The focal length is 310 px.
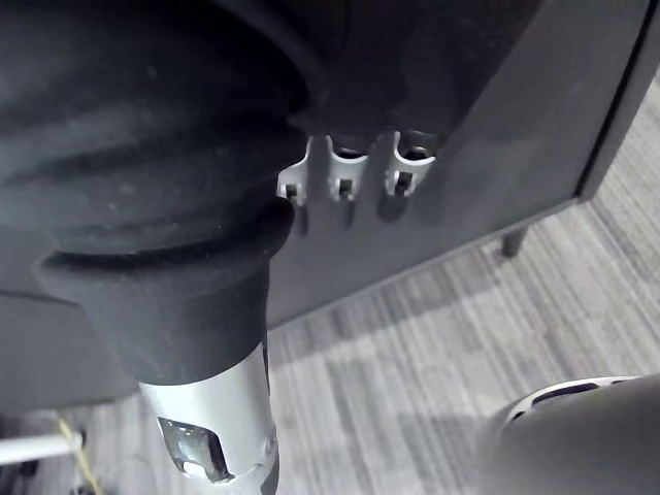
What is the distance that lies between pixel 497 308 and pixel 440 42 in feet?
1.947

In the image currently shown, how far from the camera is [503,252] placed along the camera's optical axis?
571 mm

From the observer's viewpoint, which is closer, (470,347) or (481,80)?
(481,80)

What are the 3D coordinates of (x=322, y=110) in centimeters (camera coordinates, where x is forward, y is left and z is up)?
(6.0, 0.0, 2.9)

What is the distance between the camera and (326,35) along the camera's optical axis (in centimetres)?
4.6

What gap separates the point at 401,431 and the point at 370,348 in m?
0.158

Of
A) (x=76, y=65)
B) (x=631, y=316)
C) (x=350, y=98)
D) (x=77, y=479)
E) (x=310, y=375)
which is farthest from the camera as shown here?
(x=77, y=479)

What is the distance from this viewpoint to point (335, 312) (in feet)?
2.330

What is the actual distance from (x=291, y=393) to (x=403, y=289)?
0.347 meters

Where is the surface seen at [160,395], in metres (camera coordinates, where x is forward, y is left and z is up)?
(0.065, 0.033, -0.028)

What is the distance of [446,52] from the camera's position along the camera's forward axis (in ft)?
0.182

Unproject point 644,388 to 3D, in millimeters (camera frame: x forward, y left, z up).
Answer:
(140, -148, -59)

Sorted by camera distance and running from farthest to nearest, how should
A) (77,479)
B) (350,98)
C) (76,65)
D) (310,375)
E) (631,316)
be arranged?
1. (77,479)
2. (310,375)
3. (631,316)
4. (350,98)
5. (76,65)

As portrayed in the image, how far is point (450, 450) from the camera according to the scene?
1.745ft

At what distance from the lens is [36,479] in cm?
109.7

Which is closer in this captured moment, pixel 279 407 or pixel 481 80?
pixel 481 80

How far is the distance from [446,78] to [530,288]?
0.590m

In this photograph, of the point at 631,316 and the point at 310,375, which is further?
the point at 310,375

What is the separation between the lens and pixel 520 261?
55.6cm

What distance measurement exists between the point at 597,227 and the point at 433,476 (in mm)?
502

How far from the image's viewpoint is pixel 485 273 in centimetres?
57.9

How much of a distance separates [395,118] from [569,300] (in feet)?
1.951

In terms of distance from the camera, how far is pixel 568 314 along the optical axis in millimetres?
503
